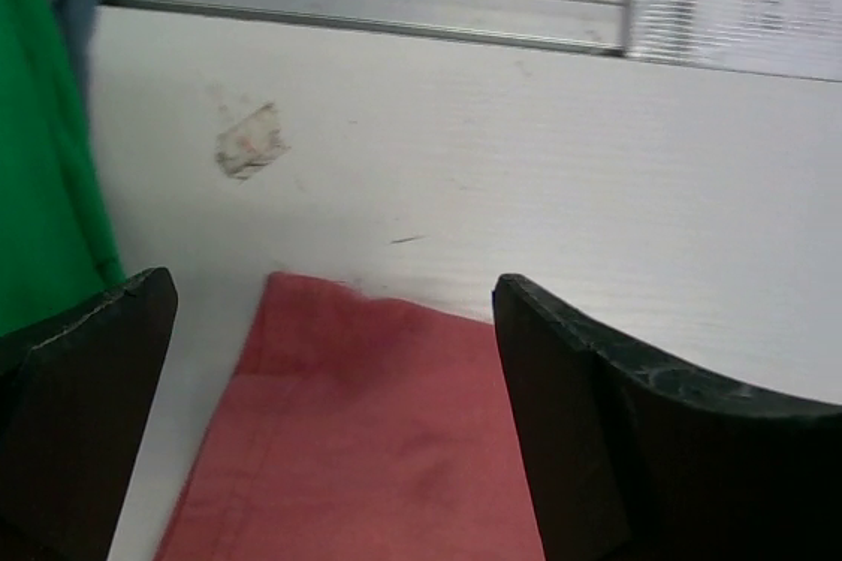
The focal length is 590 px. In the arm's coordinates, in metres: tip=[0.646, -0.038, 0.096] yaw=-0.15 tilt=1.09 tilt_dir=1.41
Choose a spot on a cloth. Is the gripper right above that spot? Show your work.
Cloth: at (361, 449)
Where the gripper would land: (335, 303)
Gap right in the image ≈ 0.010 m
Gap up in the image ≈ -0.052 m
Image right, in the arm's axes = (cos(yaw), sin(yaw)) = (cos(-0.15), sin(-0.15)) = (0.989, -0.149)
Image up, in the arm's axes = (-sin(yaw), cos(yaw)) = (0.149, 0.989)
Move = gap right × image right + gap up × image up = 0.010 × (0.989, -0.149) + (-0.052) × (0.149, 0.989) = (0.002, -0.053) m
New position = tip + move = (0.646, -0.038) + (0.002, -0.053) = (0.648, -0.091) m
Distance to move = √(0.002² + (-0.053)²) = 0.053 m
Lined up (within 0.02 m)? 0.053 ≥ 0.02, so no
